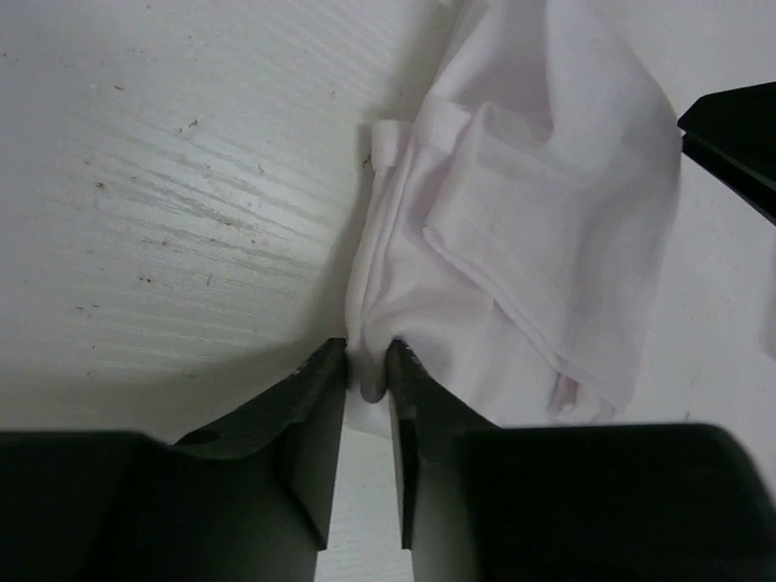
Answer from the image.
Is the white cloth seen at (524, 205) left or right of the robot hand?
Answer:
Right
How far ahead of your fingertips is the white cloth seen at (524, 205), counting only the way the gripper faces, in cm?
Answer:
6.2 centimeters
